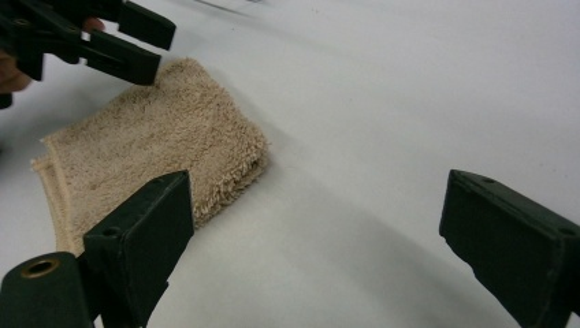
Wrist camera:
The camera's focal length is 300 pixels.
1. What's the straight distance from the towel at x=151, y=137 over to the spot at pixel x=162, y=153? Use a full sentence.
The actual distance between the towel at x=151, y=137 and the spot at pixel x=162, y=153 is close to 2.1 cm.
2. which of the spot at pixel x=233, y=227 and the towel at x=151, y=137 does the camera see from farther away
Use a full sentence.
Measured from the camera, the farther of the spot at pixel x=233, y=227 and the towel at x=151, y=137 is the towel at x=151, y=137.
3. Which is nearer to us in this shot, the spot at pixel x=99, y=297 or the spot at pixel x=162, y=153? Use a full sentence.
Out of the spot at pixel x=99, y=297 and the spot at pixel x=162, y=153, closest to the camera is the spot at pixel x=99, y=297.
4. Not the pixel distance, the real one: how far is the spot at pixel x=193, y=297 from the spot at pixel x=233, y=227? Use a full sentence.
Taking depth into account, the spot at pixel x=193, y=297 and the spot at pixel x=233, y=227 are 3.8 cm apart.
5. How far does the spot at pixel x=193, y=297 lie from the point of view of this shot? Use a full sentence.
The z-distance from the camera to the spot at pixel x=193, y=297 is 14.3 cm.
6. From where this photo was taken, how far away is the spot at pixel x=486, y=67? Use a full sentence.
By my estimate, the spot at pixel x=486, y=67 is 17.7 cm from the camera.
7. please estimate depth for the spot at pixel x=337, y=84
Use a full sentence.
From the lens, the spot at pixel x=337, y=84 is about 20.0 cm away.
8. If you stretched a string from the spot at pixel x=122, y=283 straight to the spot at pixel x=486, y=67, how long would it be? Use a full sentence.
Going straight from the spot at pixel x=122, y=283 to the spot at pixel x=486, y=67 covers 20.9 cm.
